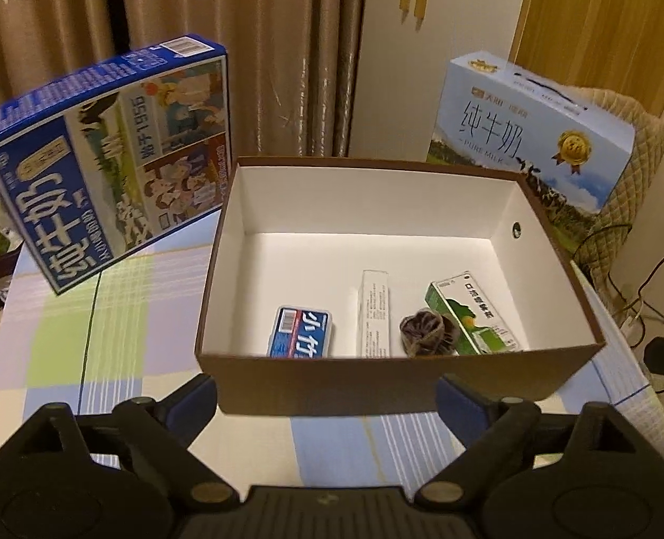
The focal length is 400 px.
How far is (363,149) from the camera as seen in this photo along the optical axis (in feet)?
4.438

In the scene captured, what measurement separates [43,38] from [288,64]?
2.923 feet

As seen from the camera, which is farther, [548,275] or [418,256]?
[418,256]

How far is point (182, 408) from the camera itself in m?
0.107

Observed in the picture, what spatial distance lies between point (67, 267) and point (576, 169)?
0.649 metres

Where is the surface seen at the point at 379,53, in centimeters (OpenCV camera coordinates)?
(14.4, -65.8, 106.9)

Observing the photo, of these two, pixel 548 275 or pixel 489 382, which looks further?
pixel 548 275

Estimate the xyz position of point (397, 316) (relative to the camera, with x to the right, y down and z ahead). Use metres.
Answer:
(0.073, 0.052, 0.434)

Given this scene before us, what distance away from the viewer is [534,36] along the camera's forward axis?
486mm

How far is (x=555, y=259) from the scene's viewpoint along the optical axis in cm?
37.2

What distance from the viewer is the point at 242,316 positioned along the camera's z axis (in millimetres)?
419

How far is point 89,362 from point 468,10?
81.8 centimetres

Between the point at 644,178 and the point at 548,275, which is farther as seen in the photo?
the point at 644,178

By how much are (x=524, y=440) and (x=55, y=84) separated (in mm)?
484

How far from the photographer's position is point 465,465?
2.64 inches

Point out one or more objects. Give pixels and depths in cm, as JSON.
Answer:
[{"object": "green spray carton", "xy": [474, 319], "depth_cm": 39.9}, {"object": "blue tin", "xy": [302, 332], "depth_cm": 37.4}, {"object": "white carton", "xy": [376, 313], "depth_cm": 38.8}, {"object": "checked bench", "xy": [89, 350], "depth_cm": 36.8}, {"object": "dark crumpled pouch", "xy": [424, 332], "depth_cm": 36.7}]

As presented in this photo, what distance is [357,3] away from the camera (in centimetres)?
108.2

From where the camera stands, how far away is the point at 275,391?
300mm
